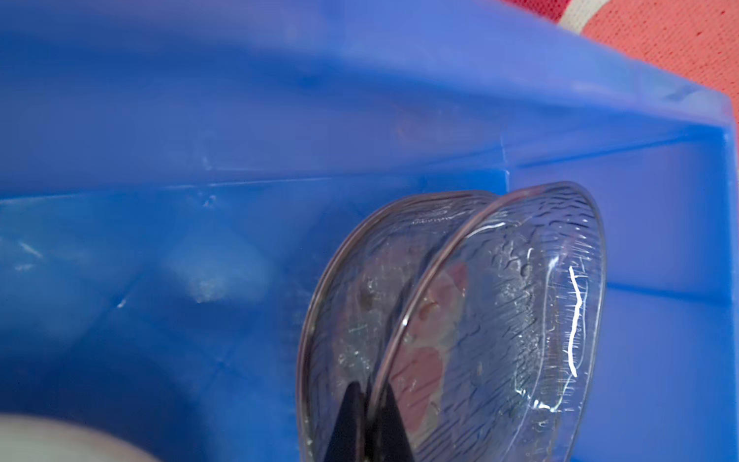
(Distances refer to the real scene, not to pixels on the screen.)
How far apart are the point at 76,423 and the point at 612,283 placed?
0.212 m

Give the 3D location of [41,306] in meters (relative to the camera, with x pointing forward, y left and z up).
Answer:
(0.088, 0.087, -0.019)

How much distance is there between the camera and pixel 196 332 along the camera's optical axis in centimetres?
10.9

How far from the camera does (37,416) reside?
0.090m

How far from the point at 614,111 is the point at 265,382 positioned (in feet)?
0.426

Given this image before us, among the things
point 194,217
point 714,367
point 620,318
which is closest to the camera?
point 194,217

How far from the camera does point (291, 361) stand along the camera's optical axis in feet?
0.421

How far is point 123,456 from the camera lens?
0.277 feet

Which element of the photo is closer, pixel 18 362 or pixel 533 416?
pixel 18 362

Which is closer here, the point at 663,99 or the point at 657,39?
the point at 663,99

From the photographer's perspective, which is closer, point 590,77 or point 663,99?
point 590,77

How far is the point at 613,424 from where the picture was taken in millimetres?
172

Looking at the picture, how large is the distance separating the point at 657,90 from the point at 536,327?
0.113m

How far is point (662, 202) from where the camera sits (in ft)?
0.469

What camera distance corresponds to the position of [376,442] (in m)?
0.073

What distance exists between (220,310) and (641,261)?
0.179 meters

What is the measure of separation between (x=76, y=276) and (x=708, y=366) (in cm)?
22.9

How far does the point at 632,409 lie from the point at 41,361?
9.06 inches

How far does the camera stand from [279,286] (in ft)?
0.408

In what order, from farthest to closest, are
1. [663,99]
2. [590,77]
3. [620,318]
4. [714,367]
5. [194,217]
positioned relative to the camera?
[620,318], [714,367], [194,217], [663,99], [590,77]

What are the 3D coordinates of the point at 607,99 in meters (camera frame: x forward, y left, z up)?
(0.065, -0.048, 0.025)

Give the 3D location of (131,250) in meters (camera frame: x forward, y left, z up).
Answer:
(0.099, 0.071, -0.005)

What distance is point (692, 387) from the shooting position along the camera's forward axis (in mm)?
145
